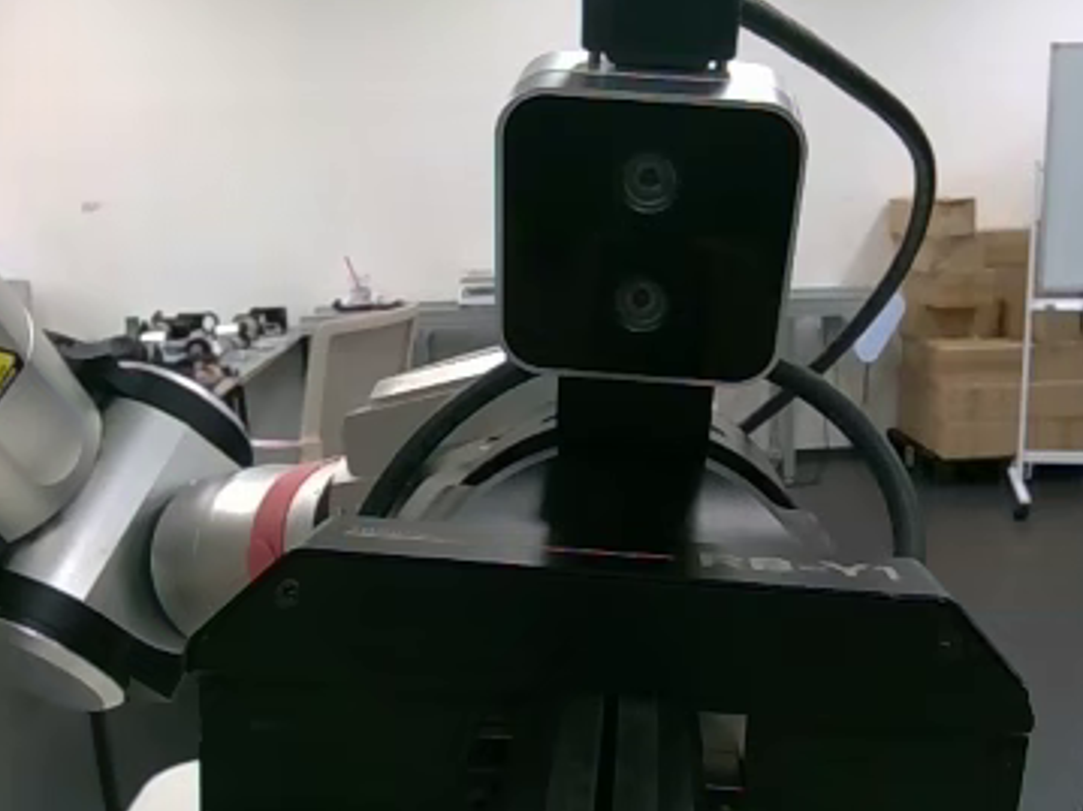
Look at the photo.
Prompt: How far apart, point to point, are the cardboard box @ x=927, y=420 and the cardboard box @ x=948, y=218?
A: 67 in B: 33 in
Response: B

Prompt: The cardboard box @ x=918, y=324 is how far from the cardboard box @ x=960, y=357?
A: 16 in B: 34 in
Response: A

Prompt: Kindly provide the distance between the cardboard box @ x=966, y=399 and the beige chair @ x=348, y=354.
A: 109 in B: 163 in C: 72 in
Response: A

